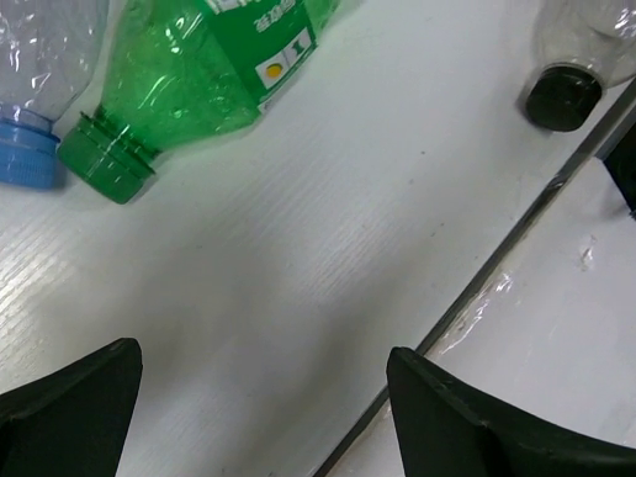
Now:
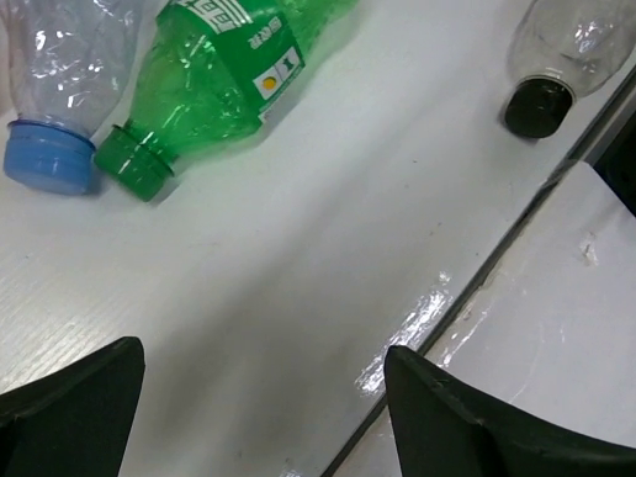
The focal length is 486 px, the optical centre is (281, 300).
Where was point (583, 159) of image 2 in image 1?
[594, 154]
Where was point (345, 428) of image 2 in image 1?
[330, 440]
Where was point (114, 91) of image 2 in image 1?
[82, 73]
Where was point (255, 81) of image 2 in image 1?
[258, 69]
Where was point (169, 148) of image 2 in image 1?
[149, 143]
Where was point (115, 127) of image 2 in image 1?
[83, 116]
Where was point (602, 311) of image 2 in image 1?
[589, 316]
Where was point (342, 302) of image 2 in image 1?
[334, 311]
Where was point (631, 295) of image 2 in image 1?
[619, 299]
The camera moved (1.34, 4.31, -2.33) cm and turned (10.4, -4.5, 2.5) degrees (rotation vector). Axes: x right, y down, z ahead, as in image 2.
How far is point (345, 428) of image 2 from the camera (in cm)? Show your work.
Same point in image 1: (330, 440)
Lens distortion: small
Without the rotation = (330, 440) rotated by (-10.4, 4.5, -2.5) degrees = (383, 541)
Shift in y = 541 - 428 = 113 px
Pixels from centre = 541 - 300 = 241 px
Depth = (focal length * move down - pixels from centre * move ahead) / shift = (486 * 4.31 - 241 * (-2.33)) / 113 = (2094.66 - (-561.53)) / 113 = 2656.19 / 113 = 23.5 cm
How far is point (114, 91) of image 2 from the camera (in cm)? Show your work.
Same point in image 1: (82, 73)
Lens distortion: small
Without the rotation = (82, 73) rotated by (-10.4, 4.5, -2.5) degrees = (129, 185)
Shift in y = 185 - 91 = 94 px
Pixels from centre = 185 - 300 = -115 px
Depth = (focal length * move down - pixels from centre * move ahead) / shift = (486 * 4.31 - (-115) * (-2.33)) / 94 = (2094.66 - 267.95) / 94 = 1826.71 / 94 = 19.4 cm
